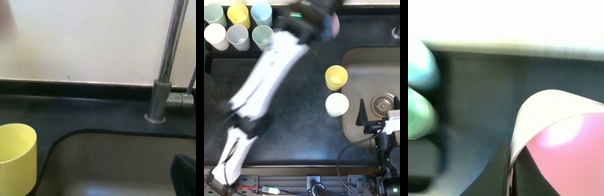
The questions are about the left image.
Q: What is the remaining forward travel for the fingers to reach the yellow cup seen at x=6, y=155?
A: 11.3 centimeters along the approach axis.
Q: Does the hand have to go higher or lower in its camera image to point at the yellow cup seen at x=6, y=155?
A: In the picture, down.
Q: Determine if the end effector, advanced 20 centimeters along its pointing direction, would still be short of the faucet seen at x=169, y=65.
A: Yes
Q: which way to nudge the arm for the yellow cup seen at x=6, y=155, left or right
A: Going by the photo, left.
